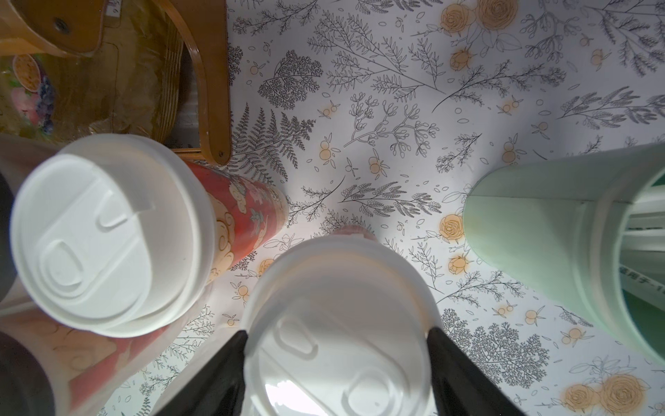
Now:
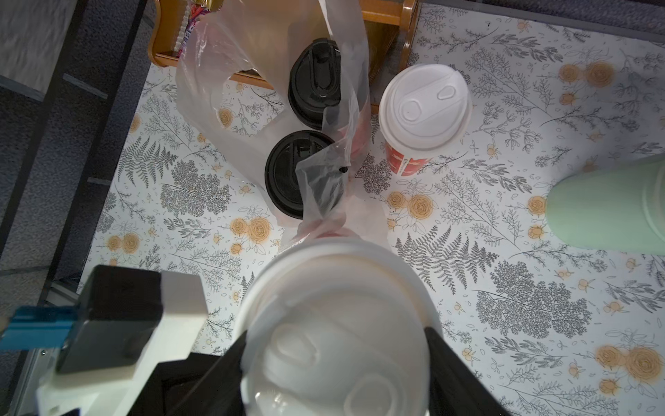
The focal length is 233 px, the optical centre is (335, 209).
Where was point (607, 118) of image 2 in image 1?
[520, 74]
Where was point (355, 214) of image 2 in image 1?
[224, 305]
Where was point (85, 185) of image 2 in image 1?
out of view
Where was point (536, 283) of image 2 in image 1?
[473, 331]
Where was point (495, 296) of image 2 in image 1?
hidden
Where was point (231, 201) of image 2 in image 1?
hidden
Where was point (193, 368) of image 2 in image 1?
moved
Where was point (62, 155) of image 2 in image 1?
out of view
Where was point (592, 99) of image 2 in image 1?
[494, 51]
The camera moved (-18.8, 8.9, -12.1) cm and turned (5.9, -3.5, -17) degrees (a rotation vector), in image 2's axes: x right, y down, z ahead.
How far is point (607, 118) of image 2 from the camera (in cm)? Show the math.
Same point in image 1: (520, 74)
Lens distortion: small, but non-square pixels can throw off triangulation
Depth ≈ 35.8 cm
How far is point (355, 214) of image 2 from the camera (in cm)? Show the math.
Same point in image 1: (224, 305)
Lens distortion: small
With the camera's turn undone = (224, 305) rotated by (-5.9, 3.5, 17) degrees = (210, 295)
Parallax in x = 210 - 355 = -145 px
Pixels from centre = 210 - 335 = -125 px
Depth = (focal length · move right - pixels from centre · move ahead) / parallax = (233 · (-18.8) - (-125) · (-12.1)) / (-145) = (-4380.4 - 1512.5) / (-145) = -5892.9 / (-145) = 40.6 cm
